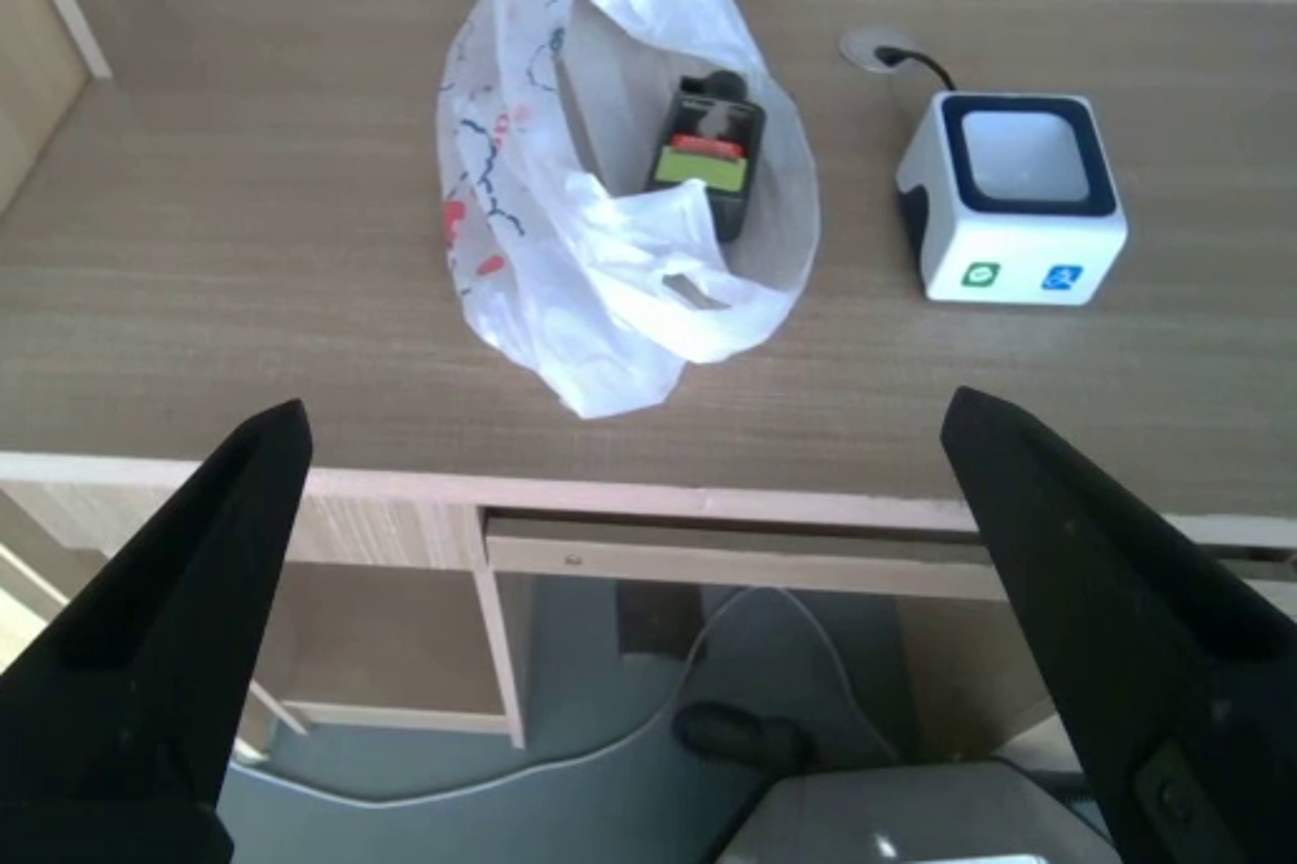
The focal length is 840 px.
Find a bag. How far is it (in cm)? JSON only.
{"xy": [605, 293], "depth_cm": 36.1}
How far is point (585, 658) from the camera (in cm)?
107.9
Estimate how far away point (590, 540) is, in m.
0.506
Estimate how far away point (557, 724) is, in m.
1.035
